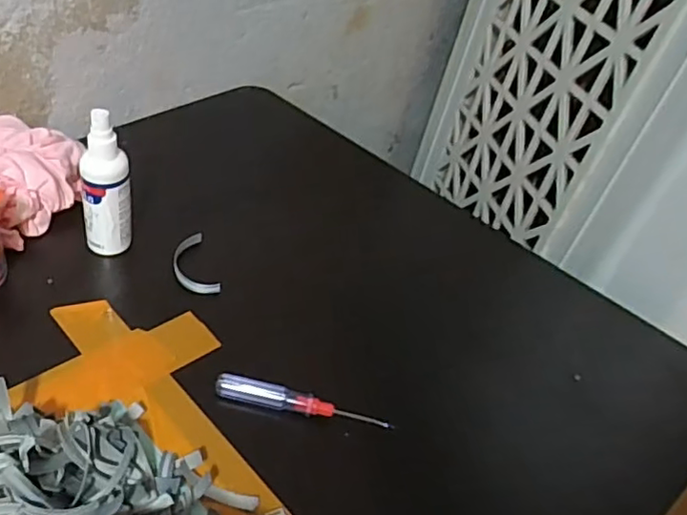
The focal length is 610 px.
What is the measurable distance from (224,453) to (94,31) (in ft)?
1.416

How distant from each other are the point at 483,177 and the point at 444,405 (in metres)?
0.342

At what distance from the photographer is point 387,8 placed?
915mm

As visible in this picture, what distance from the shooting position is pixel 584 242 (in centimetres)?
73.6

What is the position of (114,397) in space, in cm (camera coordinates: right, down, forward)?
(-16.1, 9.8, 40.2)

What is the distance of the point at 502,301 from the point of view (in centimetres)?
65.4

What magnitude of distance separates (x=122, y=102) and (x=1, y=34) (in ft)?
0.536

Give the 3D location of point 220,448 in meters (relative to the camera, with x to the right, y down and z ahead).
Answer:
(-0.084, 0.126, 0.396)

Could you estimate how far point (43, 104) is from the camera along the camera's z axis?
1.868 feet

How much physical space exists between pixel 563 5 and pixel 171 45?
1.397ft

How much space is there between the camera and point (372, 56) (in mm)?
959

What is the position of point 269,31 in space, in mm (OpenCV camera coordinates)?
(-100, -279, 762)

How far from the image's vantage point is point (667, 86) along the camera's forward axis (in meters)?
0.626

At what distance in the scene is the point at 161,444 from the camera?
0.386 metres

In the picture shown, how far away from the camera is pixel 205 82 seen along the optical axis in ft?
2.379

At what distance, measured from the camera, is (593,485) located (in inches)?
23.55
